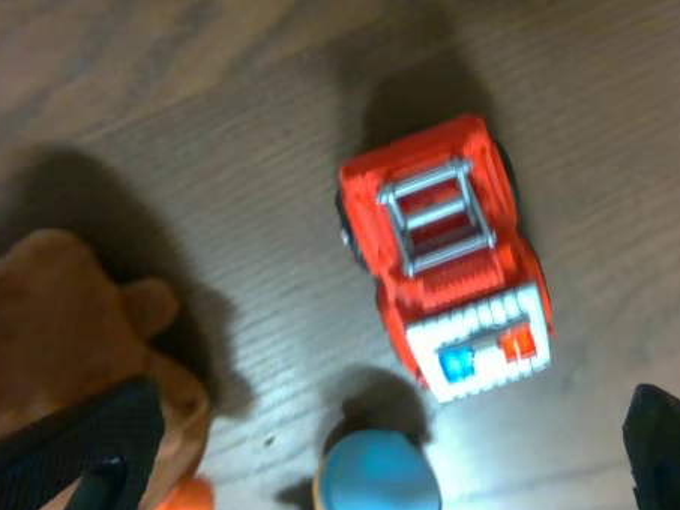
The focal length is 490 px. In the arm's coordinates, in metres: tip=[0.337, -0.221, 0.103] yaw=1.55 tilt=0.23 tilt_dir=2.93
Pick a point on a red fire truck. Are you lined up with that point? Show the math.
Red fire truck: at (446, 252)
Going straight down, the gripper lands at: (377, 307)
Gap right in the image ≈ 0.020 m
Gap up in the image ≈ 0.022 m
Image right, in the arm's axes = (cos(yaw), sin(yaw)) = (cos(1.55), sin(1.55)) = (0.021, 1.000)
Image up, in the arm's axes = (-sin(yaw), cos(yaw)) = (-1.000, 0.021)
Move = gap right × image right + gap up × image up = 0.020 × (0.021, 1.000) + 0.022 × (-1.000, 0.021) = (-0.022, 0.020) m
Goal = tip + move = (0.337, -0.221) + (-0.022, 0.020) = (0.315, -0.201) m
Distance to move = √((-0.022)² + 0.020²) = 0.030 m
Lined up (within 0.02 m)? 0.030 ≥ 0.02, so no
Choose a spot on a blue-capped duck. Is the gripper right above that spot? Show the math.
Blue-capped duck: at (379, 477)
Going straight down, the gripper lands at: (377, 307)
Gap right in the image ≈ 0.002 m
Gap up in the image ≈ -0.076 m
Image right, in the arm's axes = (cos(yaw), sin(yaw)) = (cos(1.55), sin(1.55)) = (0.021, 1.000)
Image up, in the arm's axes = (-sin(yaw), cos(yaw)) = (-1.000, 0.021)
Move = gap right × image right + gap up × image up = 0.002 × (0.021, 1.000) + (-0.076) × (-1.000, 0.021) = (0.076, 0.000) m
Goal = tip + move = (0.337, -0.221) + (0.076, 0.000) = (0.413, -0.221) m
Distance to move = √(0.076² + 0.000²) = 0.076 m
Lined up (within 0.02 m)? 0.076 ≥ 0.02, so no
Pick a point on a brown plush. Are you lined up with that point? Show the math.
Brown plush: at (32, 348)
Going straight down, the gripper lands at: (377, 307)
Gap right in the image ≈ -0.110 m
Gap up in the image ≈ -0.011 m
Image right, in the arm's axes = (cos(yaw), sin(yaw)) = (cos(1.55), sin(1.55)) = (0.021, 1.000)
Image up, in the arm's axes = (-sin(yaw), cos(yaw)) = (-1.000, 0.021)
Move = gap right × image right + gap up × image up = -0.110 × (0.021, 1.000) + (-0.011) × (-1.000, 0.021) = (0.009, -0.110) m
Goal = tip + move = (0.337, -0.221) + (0.009, -0.110) = (0.346, -0.331) m
Distance to move = √(0.009² + (-0.110)²) = 0.110 m
Lined up (within 0.02 m)? 0.110 ≥ 0.02, so no
